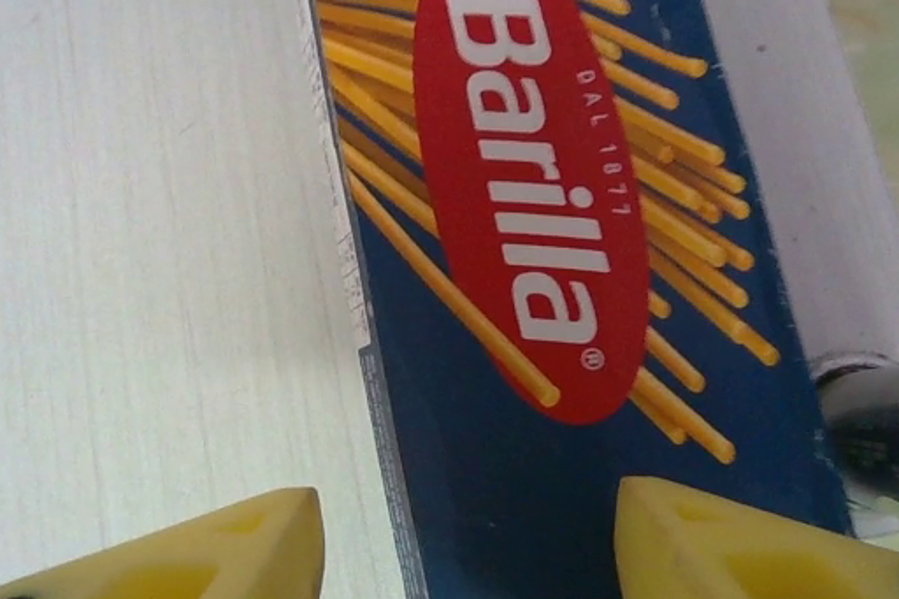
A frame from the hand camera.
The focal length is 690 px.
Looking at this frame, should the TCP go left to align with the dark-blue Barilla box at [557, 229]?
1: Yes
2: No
2
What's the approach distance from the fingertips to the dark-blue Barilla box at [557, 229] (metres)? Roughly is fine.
0.03 m.
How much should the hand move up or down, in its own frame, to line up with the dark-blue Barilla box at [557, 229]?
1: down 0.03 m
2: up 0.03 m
2
